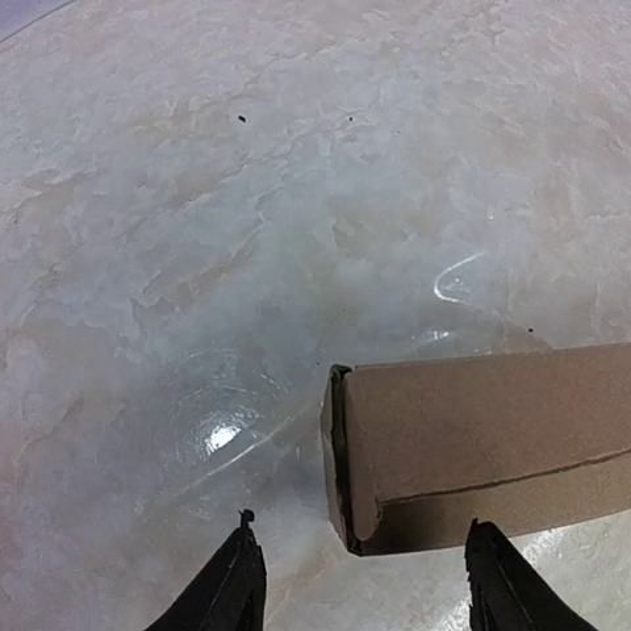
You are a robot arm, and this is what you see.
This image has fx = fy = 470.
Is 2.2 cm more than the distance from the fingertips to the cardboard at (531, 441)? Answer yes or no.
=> No.
